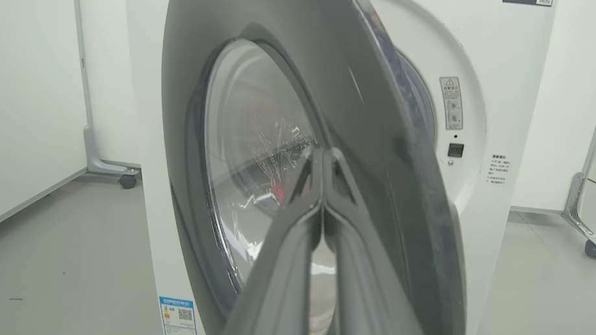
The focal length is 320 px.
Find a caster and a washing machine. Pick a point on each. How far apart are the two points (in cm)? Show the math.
Caster: pixel (595, 250), depth ≈ 99.5 cm
Washing machine: pixel (400, 8), depth ≈ 42.3 cm
Difference in the image plane ≈ 95.2 cm
Depth difference = 99.5 - 42.3 = 57.2 cm
Straight-line distance = sqrt(difference in the image plane^2 + depth difference^2) = sqrt(95.2^2 + 57.2^2) = 111.1 cm
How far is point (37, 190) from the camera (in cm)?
96.8
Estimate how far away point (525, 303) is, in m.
0.800
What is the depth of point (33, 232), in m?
0.905
